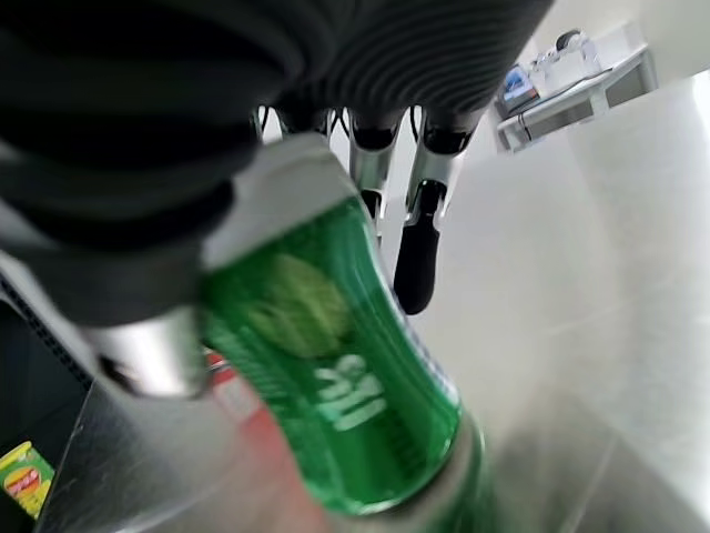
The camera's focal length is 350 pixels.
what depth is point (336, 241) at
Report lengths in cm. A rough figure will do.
Its depth is about 8 cm.
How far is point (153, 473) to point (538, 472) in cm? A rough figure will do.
Straight line: 20 cm.
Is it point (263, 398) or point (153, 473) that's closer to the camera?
Point (263, 398) is closer.
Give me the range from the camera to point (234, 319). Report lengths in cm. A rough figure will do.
The camera is 8 cm from point (234, 319).
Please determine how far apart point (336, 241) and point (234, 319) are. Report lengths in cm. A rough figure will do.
I get 3 cm.
